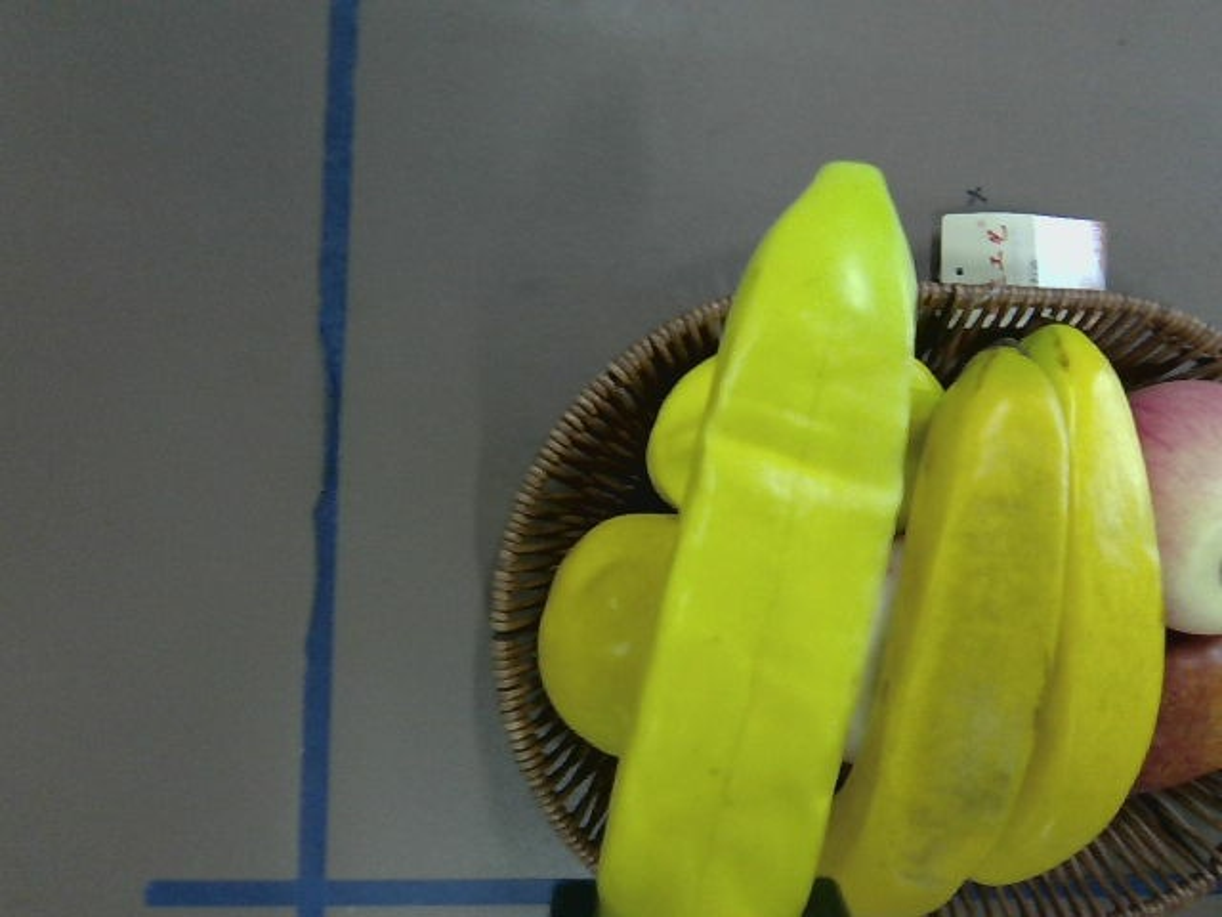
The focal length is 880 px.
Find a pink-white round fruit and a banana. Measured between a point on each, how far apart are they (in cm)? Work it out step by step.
Pink-white round fruit: at (1177, 415), depth ≈ 28.4 cm
Banana: at (1100, 707), depth ≈ 24.1 cm
Offset across the image ≈ 9.5 cm
Depth offset = 28.4 − 24.1 = 4.3 cm
Straight-line distance = √(offset across the image² + depth offset²) = √(9.5² + 4.3²) = 10.4 cm
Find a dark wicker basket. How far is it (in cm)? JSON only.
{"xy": [1156, 860], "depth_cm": 32.6}
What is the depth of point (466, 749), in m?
0.33
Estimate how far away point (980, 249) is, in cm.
32.8
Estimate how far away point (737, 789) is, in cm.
14.3
